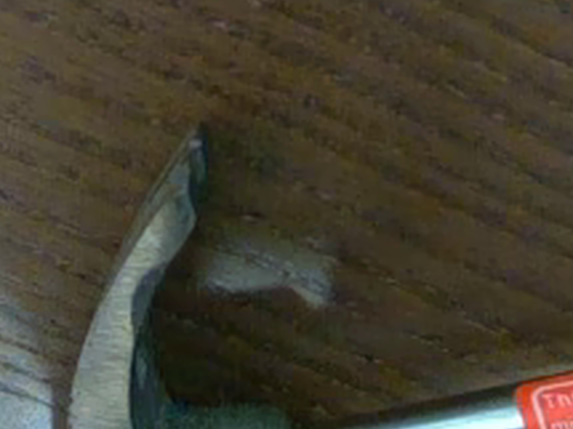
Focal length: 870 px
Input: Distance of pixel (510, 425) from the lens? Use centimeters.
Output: Roughly 8.0cm from the viewpoint.
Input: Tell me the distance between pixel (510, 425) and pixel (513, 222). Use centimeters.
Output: 1.9cm
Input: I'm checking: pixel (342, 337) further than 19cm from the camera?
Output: nope
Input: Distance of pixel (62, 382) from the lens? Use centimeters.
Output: Depth: 8.9cm.
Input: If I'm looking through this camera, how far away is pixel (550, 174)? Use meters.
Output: Roughly 0.083m.
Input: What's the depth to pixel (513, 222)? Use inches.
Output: Estimated at 3.3in.
